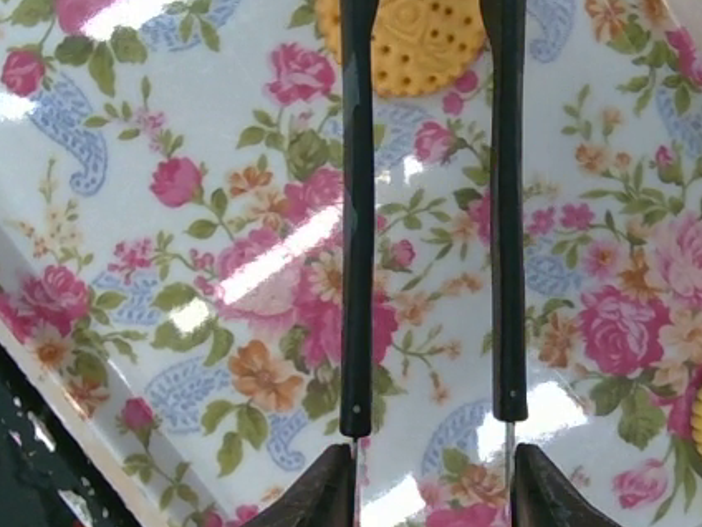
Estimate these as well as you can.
Measured sideways from the fingers, the position of the floral tray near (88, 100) is 4.2 in to the left.
From the lens, the floral tray is about 8.4 in away.
